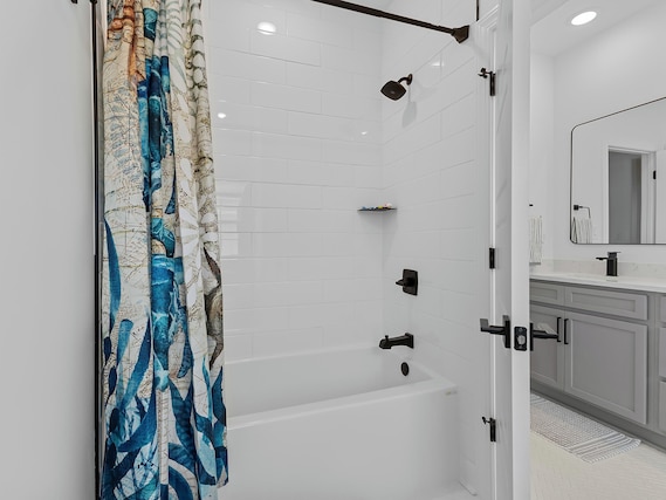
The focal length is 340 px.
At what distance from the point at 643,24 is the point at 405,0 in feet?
6.01

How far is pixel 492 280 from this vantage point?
57.3 inches

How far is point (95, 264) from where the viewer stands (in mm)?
991

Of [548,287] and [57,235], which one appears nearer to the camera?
[57,235]

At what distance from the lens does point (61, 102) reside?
75cm

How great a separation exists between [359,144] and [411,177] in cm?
47

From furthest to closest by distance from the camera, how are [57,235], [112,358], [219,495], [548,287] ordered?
1. [548,287]
2. [219,495]
3. [112,358]
4. [57,235]

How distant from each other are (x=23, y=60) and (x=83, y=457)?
0.95 meters

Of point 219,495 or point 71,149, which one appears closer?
point 71,149

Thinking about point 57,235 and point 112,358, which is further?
point 112,358

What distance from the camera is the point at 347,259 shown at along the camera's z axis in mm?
2252

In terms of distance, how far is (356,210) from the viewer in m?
2.27

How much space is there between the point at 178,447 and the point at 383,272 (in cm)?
162

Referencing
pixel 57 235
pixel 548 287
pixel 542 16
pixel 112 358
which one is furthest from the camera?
pixel 548 287

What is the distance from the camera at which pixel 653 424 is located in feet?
6.87

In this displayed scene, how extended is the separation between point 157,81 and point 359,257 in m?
1.56

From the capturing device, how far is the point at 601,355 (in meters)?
2.39

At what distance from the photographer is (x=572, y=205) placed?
2972 millimetres

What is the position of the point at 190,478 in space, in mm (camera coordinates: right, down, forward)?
(-421, 670, 988)

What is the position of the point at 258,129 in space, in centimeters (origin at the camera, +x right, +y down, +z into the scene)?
(-45, -72, 202)

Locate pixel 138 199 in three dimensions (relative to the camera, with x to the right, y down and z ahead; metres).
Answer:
(-0.53, -0.14, 0.92)

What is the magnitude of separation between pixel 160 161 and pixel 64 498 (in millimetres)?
863

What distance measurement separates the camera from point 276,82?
6.73ft
